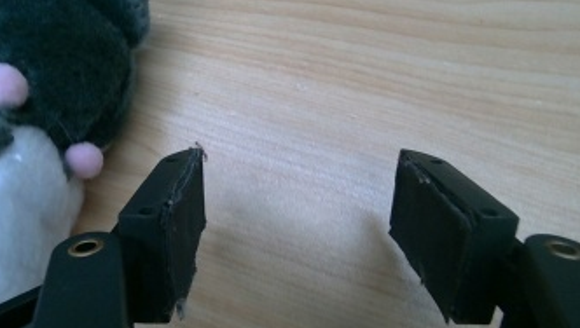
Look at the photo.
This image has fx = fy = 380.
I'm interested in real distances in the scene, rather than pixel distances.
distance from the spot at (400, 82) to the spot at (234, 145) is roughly 6.4 centimeters
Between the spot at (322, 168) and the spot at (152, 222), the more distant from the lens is the spot at (322, 168).
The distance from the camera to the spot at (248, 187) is 12.0 centimeters.
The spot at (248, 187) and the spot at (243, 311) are 3.7 centimeters apart.
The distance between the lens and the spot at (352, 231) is 11.4 centimeters.
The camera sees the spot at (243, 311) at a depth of 10.3 centimeters.
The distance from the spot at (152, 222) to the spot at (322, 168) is 6.8 centimeters.
